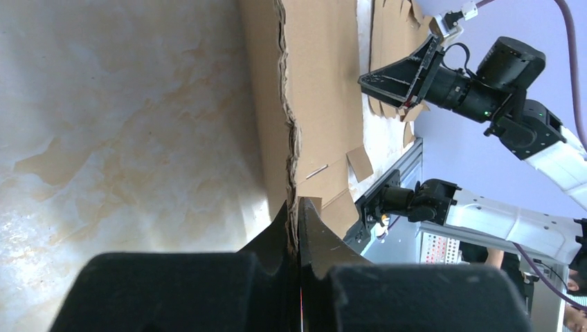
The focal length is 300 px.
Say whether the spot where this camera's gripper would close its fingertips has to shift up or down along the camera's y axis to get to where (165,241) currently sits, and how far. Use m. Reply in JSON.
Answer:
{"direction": "down", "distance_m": 0.050}

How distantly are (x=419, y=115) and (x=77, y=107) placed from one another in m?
0.85

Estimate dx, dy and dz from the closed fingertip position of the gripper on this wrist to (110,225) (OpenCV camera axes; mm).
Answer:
(-150, 28, 87)

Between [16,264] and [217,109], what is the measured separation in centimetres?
19.3

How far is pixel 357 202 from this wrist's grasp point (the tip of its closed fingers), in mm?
464

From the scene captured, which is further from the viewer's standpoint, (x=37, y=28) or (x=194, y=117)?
(x=194, y=117)

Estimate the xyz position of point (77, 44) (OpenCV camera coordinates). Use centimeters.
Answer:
(-15.4, -8.4, 20.5)

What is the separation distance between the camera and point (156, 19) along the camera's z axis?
24.5 centimetres

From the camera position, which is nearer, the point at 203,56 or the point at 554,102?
the point at 203,56

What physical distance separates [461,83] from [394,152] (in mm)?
300

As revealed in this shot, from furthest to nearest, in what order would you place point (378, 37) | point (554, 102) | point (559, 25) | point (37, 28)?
point (554, 102)
point (559, 25)
point (378, 37)
point (37, 28)

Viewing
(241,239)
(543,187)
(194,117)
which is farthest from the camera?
(543,187)

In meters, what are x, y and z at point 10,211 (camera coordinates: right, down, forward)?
(-0.183, 0.029, 0.188)

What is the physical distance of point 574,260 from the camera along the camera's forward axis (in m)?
0.47

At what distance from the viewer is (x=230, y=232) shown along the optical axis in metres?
0.34

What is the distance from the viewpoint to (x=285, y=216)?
0.375ft

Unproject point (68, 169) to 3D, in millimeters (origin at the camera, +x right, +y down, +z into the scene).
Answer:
(-163, 3, 210)

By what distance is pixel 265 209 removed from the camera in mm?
381

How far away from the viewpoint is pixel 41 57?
191mm

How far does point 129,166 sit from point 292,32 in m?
0.25

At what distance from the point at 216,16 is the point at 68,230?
0.22 metres

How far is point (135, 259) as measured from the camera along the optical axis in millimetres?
34

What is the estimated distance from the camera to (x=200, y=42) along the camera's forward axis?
0.919 ft

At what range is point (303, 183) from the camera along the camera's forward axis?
1.410 ft

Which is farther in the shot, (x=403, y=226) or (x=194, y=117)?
(x=403, y=226)

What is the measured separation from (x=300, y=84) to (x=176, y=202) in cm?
22.0

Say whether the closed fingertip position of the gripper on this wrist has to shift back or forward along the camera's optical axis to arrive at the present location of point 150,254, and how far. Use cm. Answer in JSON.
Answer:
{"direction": "back", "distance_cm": 11.5}
